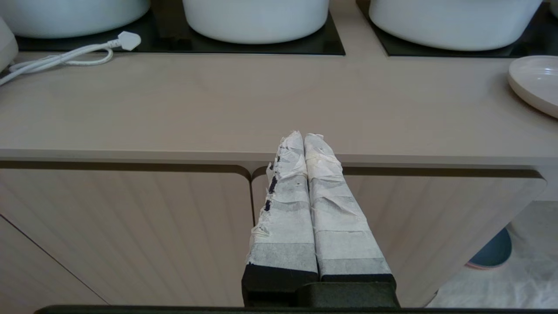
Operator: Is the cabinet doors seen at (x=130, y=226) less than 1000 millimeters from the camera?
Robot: yep
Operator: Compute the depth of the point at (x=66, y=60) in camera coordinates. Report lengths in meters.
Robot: approx. 0.483 meters
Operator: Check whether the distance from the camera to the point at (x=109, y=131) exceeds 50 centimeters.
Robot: nope
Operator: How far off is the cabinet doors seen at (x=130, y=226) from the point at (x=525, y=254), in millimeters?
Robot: approx. 899 millimeters
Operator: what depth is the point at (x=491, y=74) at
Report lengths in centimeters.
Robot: approx. 49.3 centimeters
